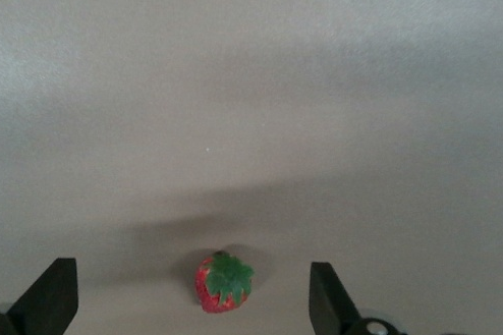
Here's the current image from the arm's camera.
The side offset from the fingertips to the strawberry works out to thirteen millimetres to the right.
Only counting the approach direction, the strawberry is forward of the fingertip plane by forty-nine millimetres.
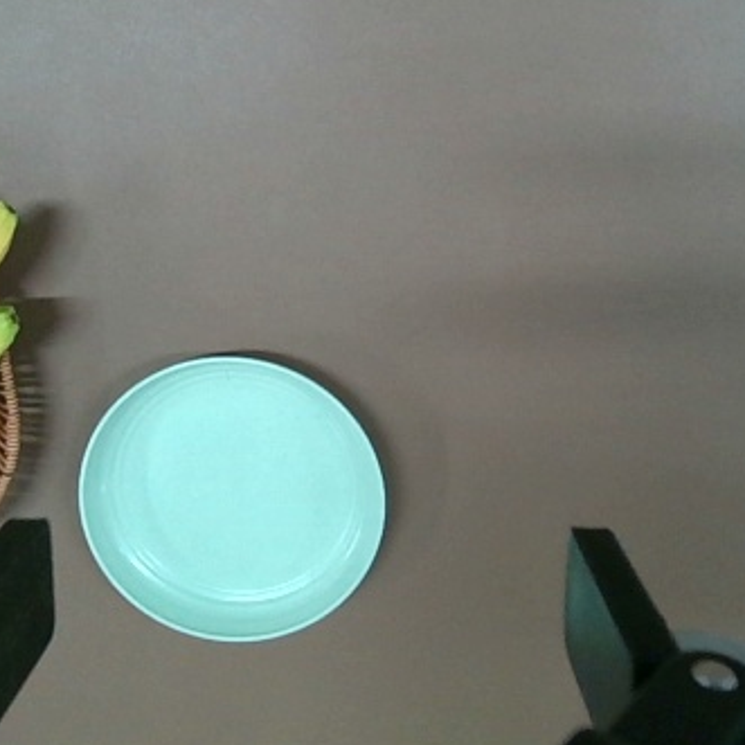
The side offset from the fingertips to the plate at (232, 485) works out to eighty millimetres to the left.
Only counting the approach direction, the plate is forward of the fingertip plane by four hundred nine millimetres.
